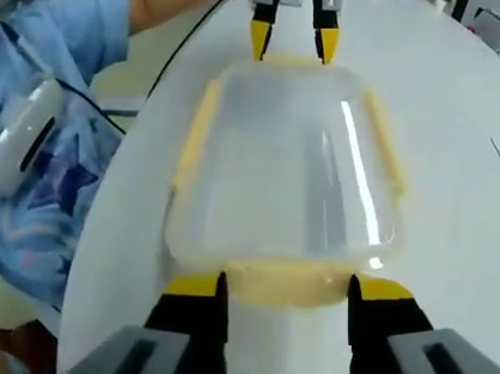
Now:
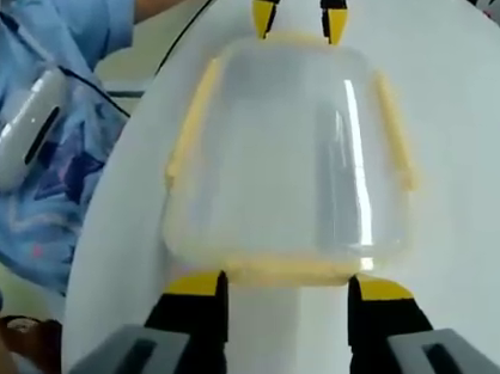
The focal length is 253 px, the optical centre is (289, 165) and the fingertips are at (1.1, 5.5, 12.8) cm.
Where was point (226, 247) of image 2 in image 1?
[225, 252]
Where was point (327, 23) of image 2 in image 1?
[320, 42]
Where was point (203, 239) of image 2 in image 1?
[203, 244]
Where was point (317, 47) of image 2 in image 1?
[311, 67]
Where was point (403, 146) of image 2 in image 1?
[393, 156]
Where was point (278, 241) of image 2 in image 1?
[273, 248]
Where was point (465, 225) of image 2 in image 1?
[455, 228]
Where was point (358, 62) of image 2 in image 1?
[350, 81]
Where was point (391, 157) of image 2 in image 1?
[382, 166]
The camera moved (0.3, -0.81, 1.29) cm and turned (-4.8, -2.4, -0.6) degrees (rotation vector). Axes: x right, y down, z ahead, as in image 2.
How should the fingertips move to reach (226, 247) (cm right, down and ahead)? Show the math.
Match in image 1: (225, 252)
Lens distortion: too large to triangulate
Depth ≈ 18.7 cm
Right of the camera ≈ -4.9 cm
Down from the camera ≈ 6.5 cm
From the fingertips = (right, down, depth) - fingertips = (-4.9, 6.5, 18.7) - (1.1, 5.5, 12.8) = (-6.0, 1.0, 5.9) cm
Between the fingers? no
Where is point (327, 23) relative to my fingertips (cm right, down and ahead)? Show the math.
Match in image 1: (320, 42)
Lens distortion: too large to triangulate
Depth ≈ 21.8 cm
Right of the camera ≈ 3.7 cm
Down from the camera ≈ -14.1 cm
From the fingertips = (right, down, depth) - fingertips = (3.7, -14.1, 21.8) - (1.1, 5.5, 12.8) = (2.6, -19.6, 9.0) cm
Between the fingers? no
